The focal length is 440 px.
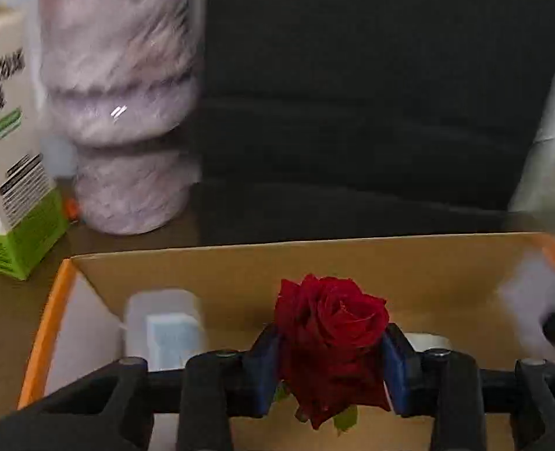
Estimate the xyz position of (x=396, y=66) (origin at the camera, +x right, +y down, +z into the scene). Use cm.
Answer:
(8.1, -11.2, 28.1)

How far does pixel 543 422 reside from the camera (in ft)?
0.205

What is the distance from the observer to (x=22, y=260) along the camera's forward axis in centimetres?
30.7

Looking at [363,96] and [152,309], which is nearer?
[152,309]

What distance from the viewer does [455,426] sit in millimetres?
66

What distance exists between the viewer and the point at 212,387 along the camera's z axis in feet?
0.286

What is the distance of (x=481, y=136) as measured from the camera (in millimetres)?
297

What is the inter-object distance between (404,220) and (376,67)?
12.7cm

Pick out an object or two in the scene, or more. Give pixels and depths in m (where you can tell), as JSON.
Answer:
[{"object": "clear plastic container", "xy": [166, 329]}, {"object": "black paper bag", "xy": [384, 59], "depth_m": 0.279}, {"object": "open cardboard box", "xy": [430, 262], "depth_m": 0.293}, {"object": "pink vase", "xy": [122, 111], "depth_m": 0.300}]

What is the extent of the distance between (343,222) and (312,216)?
2.6 centimetres

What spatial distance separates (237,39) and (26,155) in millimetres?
182

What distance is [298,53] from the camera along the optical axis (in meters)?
0.285

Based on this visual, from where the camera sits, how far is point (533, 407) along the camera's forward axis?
0.070 m

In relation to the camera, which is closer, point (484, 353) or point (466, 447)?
point (466, 447)

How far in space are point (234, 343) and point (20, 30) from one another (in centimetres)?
26.7

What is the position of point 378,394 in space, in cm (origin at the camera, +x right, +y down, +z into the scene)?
(3.2, 5.6, 13.3)

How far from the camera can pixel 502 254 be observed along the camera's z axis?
0.301m

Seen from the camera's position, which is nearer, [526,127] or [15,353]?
[15,353]
